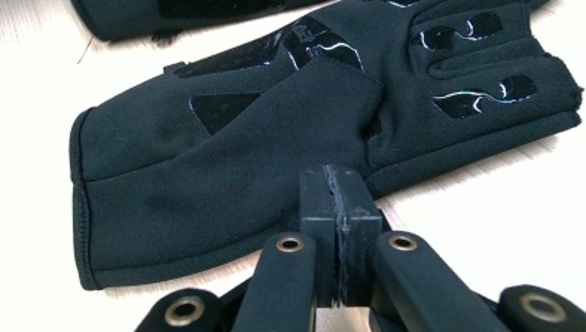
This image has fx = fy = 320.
Relative to the camera, point (72, 258) sits at a depth of 13.8 centimeters.
Comparing point (91, 91) and point (271, 42), the more distant object is point (91, 91).
The z-distance from the camera to point (17, 224) is 15.2 centimeters.
Point (64, 127) sits 17.4 centimeters from the camera.
Straight-line distance, point (91, 91) to point (51, 100): 2.5 centimeters.
The distance from the camera to point (51, 100) comes out to 18.4 centimeters.
Point (66, 167) sits 16.2 centimeters from the camera.
